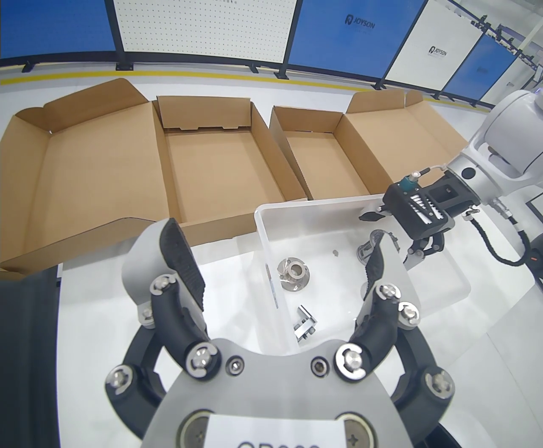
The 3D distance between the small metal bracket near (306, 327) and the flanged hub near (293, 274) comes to 9 centimeters.
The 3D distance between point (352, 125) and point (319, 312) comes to 47 centimeters.
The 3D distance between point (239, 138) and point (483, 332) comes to 66 centimeters.
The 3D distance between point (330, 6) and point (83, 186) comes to 218 centimeters.
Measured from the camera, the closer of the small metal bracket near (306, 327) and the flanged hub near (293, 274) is the small metal bracket.
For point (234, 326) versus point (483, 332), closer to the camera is point (234, 326).
